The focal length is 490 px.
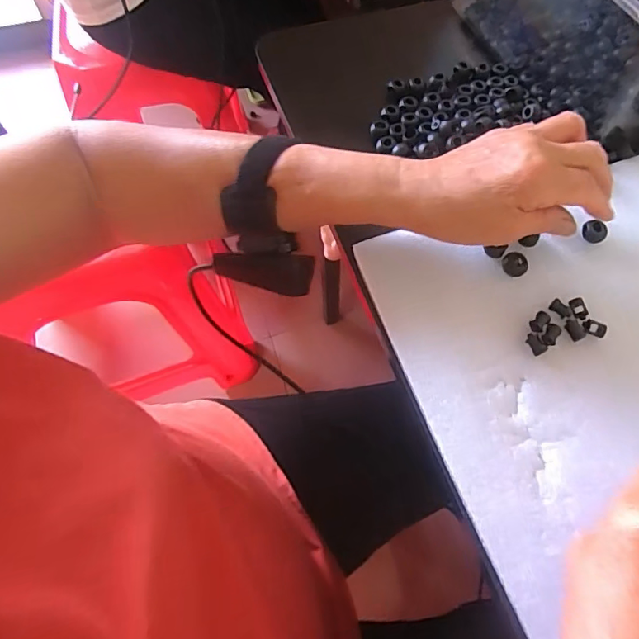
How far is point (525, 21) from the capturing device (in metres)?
0.437

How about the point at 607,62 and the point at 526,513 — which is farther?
the point at 607,62

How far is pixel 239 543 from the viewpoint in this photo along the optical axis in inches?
12.28

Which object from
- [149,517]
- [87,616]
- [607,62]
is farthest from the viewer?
[607,62]

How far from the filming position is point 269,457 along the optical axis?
0.476 meters

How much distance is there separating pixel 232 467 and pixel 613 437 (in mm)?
247

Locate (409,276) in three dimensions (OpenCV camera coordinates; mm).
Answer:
(69, -35, 352)

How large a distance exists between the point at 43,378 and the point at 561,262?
0.325 metres

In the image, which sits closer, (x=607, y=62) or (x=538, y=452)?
(x=538, y=452)

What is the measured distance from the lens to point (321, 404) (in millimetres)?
549

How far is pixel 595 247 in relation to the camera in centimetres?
34.8

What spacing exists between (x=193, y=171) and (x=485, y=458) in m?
0.255

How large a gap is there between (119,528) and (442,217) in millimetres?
226

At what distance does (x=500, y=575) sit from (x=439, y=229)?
194 millimetres

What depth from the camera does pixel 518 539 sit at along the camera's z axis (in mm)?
285

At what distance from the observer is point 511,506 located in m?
0.290

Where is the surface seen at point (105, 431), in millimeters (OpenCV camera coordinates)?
(-99, 49, 258)

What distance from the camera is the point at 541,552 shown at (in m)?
0.282

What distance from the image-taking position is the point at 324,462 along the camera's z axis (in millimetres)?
531

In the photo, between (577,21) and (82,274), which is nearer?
(577,21)

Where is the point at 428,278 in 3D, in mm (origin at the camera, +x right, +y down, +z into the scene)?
(82, -33, 350)

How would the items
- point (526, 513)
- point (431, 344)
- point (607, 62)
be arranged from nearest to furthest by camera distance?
point (526, 513), point (431, 344), point (607, 62)

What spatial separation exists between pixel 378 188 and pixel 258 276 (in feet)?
0.369
